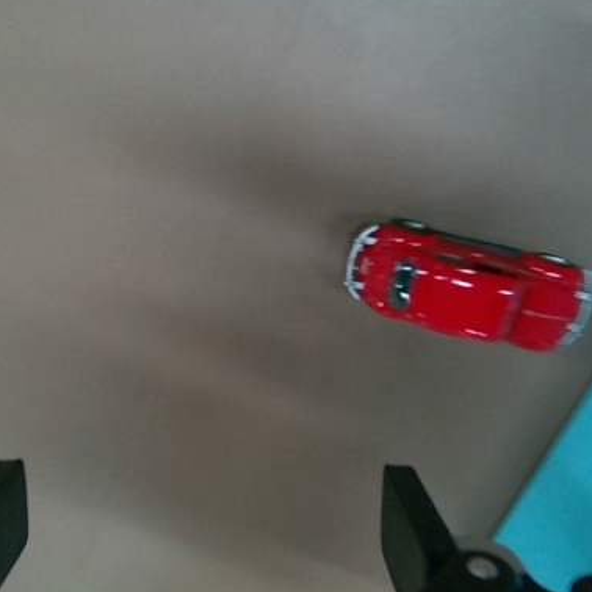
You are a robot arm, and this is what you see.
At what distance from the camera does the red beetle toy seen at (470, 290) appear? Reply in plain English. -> Around 263 millimetres.
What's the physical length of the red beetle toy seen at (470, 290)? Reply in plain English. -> Maybe 114 millimetres.
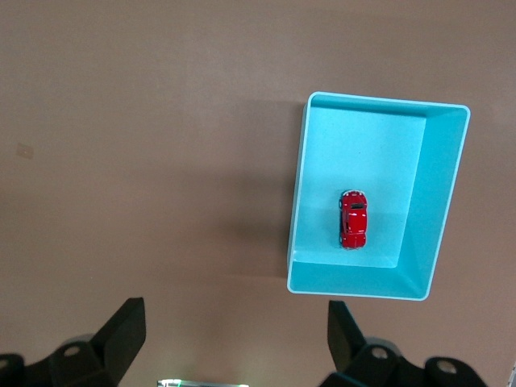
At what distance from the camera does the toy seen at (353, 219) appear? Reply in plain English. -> Around 542 millimetres.
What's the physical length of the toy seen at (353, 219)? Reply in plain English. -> Maybe 104 millimetres.
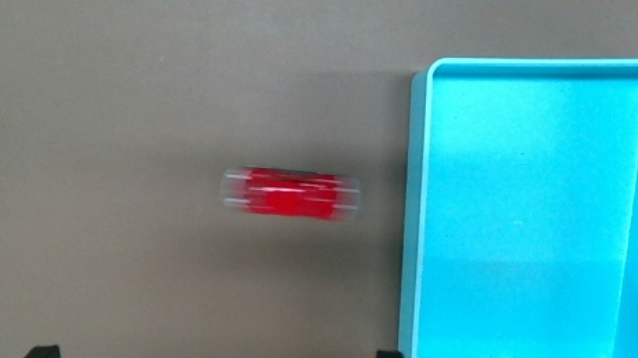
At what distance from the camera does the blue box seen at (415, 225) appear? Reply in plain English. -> Around 473 millimetres.
